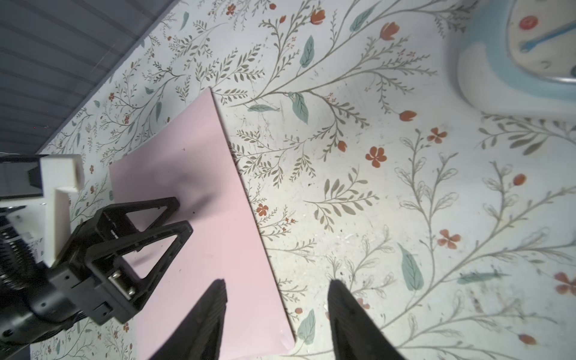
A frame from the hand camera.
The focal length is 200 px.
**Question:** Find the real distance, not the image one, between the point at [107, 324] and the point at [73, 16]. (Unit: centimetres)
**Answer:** It comes to 49.8 centimetres.

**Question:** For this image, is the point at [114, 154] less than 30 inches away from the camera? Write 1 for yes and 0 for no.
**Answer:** 1

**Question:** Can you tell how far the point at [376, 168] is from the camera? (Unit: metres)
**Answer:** 0.179 metres.

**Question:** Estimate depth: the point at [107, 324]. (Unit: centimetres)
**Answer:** It's roughly 35.7 centimetres from the lens.

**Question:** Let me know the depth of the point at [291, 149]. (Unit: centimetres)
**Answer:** That's 21.8 centimetres.

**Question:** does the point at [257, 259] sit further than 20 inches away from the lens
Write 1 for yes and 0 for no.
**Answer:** 0

